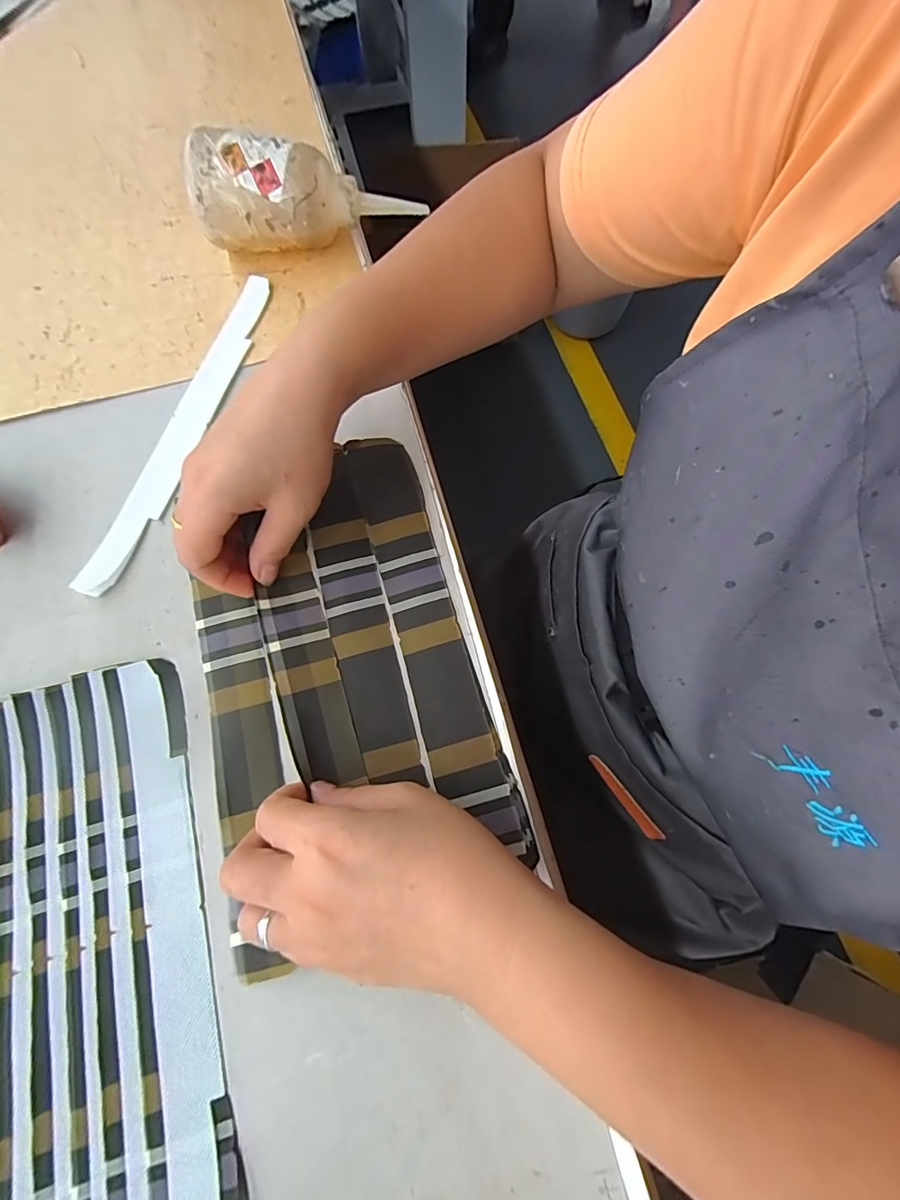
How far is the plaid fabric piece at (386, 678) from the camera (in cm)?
26.2
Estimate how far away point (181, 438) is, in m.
0.312
